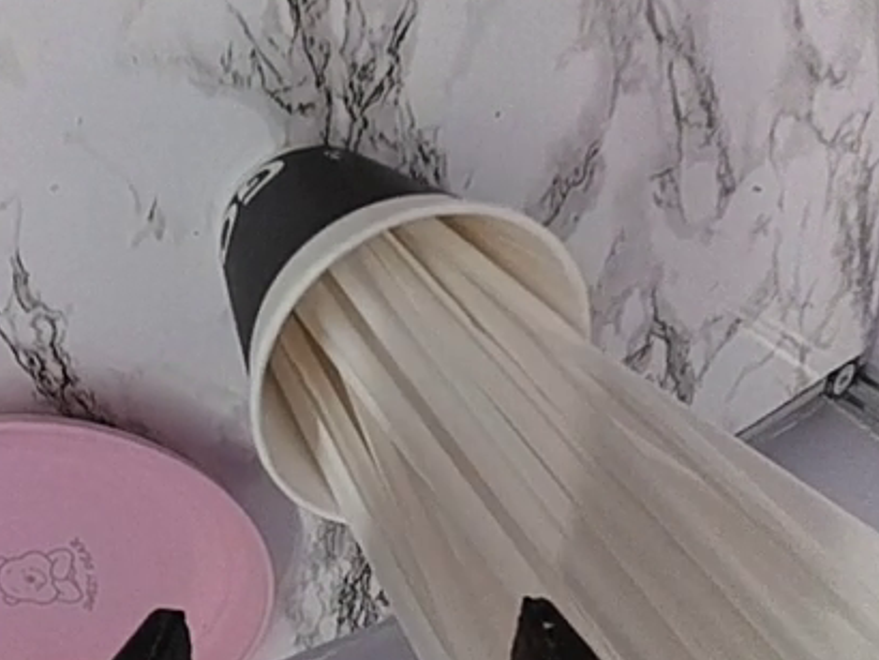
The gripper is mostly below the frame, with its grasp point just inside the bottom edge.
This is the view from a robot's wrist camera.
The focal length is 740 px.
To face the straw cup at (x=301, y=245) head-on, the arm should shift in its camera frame up.
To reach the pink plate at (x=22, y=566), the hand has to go left.
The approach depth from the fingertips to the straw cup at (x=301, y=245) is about 8.7 centimeters.
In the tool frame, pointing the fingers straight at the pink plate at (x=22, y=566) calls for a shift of 13.6 centimeters left and 14.5 centimeters down.
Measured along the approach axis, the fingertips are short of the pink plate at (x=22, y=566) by 13.3 centimeters.
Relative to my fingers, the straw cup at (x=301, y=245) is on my left.
